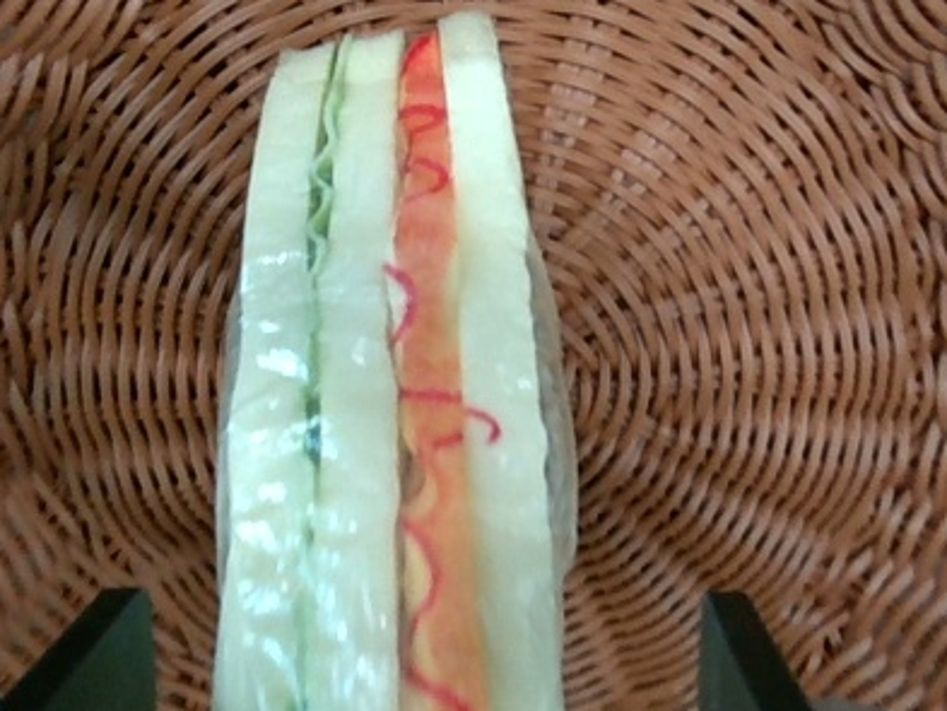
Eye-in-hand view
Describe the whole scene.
A long, wrapped sandwich with pale bread, a thin green layer and an orange-red layer lies in a woven brown basket. Light glints off its clear wrapping. Two dark gripper fingers show at the lower left and lower right.
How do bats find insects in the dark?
Many bats use echolocation, making high-pitched calls and listening for the echoes.
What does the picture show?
A plastic-wrapped sandwich with white bread and colourful fillings sits in a brown wicker basket.
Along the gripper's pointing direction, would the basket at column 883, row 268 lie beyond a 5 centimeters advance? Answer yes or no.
yes
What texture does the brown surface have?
It has a woven wicker texture, with strands curving around in rings.
